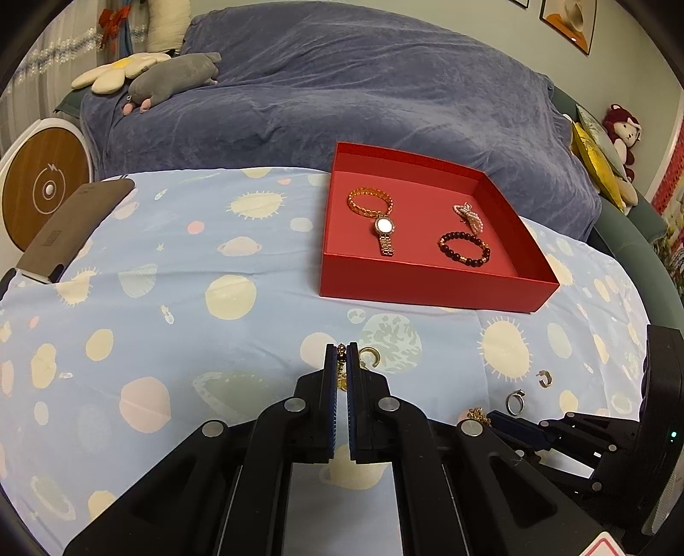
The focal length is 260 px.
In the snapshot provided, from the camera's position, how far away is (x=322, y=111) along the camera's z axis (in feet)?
2.115

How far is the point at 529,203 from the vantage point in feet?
2.469

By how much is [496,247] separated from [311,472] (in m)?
0.326

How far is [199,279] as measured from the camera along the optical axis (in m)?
0.211

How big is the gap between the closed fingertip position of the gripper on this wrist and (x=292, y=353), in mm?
67

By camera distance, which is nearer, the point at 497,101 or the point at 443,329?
the point at 443,329

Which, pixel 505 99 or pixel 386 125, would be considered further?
pixel 505 99

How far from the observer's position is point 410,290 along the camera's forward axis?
21.3 cm

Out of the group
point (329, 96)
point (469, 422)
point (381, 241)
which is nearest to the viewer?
point (469, 422)

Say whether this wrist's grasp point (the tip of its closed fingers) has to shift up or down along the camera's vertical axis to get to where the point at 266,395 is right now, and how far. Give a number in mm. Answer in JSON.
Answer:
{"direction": "down", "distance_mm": 38}

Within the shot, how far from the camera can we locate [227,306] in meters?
0.200

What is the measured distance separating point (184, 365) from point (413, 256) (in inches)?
9.29

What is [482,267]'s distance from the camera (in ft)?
0.908

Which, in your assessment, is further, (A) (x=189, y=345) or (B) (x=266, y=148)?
(B) (x=266, y=148)

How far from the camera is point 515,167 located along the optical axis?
0.698 meters

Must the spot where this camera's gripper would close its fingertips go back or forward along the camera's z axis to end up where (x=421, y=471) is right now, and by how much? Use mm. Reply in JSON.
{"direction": "back", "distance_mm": 80}

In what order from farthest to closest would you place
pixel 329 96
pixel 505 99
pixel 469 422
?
pixel 505 99 → pixel 329 96 → pixel 469 422

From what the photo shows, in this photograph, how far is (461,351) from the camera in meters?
0.206

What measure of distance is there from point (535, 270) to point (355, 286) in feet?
0.696

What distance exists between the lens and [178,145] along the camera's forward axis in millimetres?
645

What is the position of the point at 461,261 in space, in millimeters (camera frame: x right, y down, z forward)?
(131, -30, 275)

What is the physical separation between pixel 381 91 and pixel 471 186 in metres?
0.754

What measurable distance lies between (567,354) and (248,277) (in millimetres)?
350

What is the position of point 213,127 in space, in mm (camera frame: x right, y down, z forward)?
(-398, -487, 629)

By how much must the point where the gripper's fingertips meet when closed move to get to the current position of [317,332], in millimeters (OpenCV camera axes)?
(-19, -1, 69)

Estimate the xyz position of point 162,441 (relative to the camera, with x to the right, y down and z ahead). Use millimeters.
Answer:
(-122, 103, 124)

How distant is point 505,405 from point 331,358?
171 millimetres
